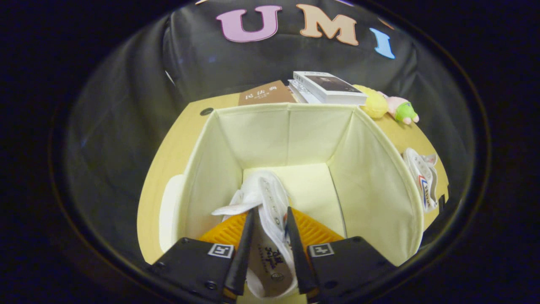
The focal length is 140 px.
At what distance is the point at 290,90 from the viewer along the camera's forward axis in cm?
48.8

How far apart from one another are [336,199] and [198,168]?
0.706 feet

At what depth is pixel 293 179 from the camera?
9.58 inches

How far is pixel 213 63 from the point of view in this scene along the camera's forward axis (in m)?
0.520

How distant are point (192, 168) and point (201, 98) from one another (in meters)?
0.848

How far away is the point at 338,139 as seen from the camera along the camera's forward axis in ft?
0.689

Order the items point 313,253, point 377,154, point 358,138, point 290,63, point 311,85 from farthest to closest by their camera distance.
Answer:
point 290,63
point 311,85
point 358,138
point 377,154
point 313,253

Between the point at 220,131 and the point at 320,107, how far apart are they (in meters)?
0.139

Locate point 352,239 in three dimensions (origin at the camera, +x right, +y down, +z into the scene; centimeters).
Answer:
(5.0, 5.9, 6.1)

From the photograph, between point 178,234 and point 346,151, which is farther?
point 346,151

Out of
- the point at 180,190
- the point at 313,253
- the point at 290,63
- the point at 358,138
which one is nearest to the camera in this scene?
the point at 313,253

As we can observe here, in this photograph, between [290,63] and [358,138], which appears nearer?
[358,138]

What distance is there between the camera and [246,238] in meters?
0.081

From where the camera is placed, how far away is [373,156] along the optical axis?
134 millimetres

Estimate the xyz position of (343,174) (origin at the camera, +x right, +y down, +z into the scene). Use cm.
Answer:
(11.5, 3.1, 20.4)

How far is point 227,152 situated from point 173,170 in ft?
0.757

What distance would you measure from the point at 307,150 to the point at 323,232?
166mm

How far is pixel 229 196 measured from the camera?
0.178 metres

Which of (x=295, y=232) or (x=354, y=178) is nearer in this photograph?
(x=295, y=232)

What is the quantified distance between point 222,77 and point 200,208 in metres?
0.797

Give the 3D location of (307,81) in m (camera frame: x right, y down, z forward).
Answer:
(0.112, -0.286, 0.381)

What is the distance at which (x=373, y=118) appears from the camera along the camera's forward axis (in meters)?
0.418

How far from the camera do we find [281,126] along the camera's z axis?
0.187 metres
